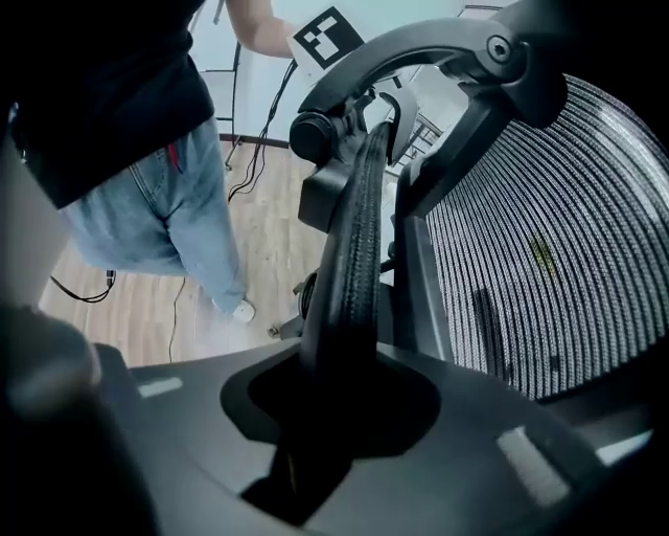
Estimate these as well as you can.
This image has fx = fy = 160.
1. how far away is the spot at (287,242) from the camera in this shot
~115 centimetres
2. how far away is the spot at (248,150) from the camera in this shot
~139 centimetres
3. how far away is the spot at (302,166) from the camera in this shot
~156 centimetres
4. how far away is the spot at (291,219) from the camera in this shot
~124 centimetres
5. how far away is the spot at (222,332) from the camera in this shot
~76 centimetres
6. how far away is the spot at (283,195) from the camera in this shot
~131 centimetres
